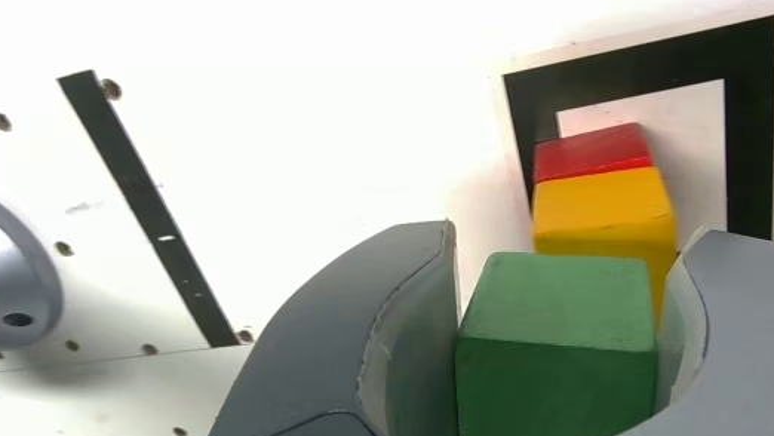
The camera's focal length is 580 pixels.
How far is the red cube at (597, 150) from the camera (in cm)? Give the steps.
Real span ≈ 4.0 cm
Edge pixels: (534, 161), (647, 143)
Apparent span = √((647 - 534)² + (161 - 143)²) = 114 px
Depth = focal length · real span / apparent span = 580 · 4.0 / 114 = 20.4 cm
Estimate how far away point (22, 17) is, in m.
0.239
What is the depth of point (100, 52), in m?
0.242
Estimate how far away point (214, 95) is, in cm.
24.4
